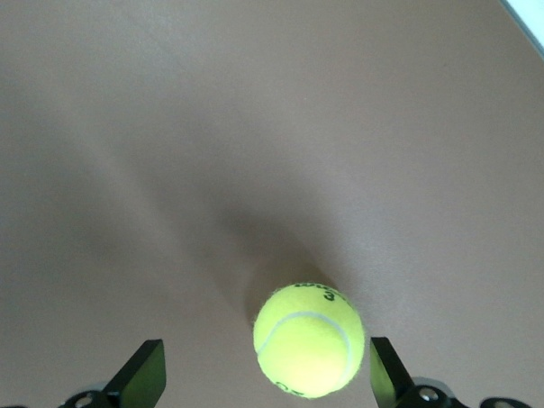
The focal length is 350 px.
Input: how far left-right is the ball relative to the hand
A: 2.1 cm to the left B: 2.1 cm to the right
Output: B: 2.1 cm to the right
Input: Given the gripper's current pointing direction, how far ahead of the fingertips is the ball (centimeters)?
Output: 1.6 cm
